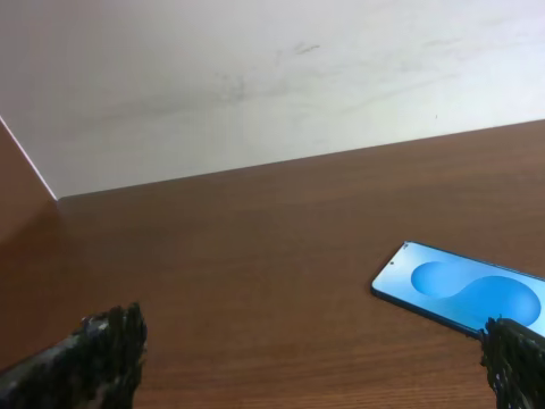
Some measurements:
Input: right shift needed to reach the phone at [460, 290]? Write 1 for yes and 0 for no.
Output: 1
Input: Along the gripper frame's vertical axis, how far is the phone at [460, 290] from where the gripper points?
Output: 129 millimetres down
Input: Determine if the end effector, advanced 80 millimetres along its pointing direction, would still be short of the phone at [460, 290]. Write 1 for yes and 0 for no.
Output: 1
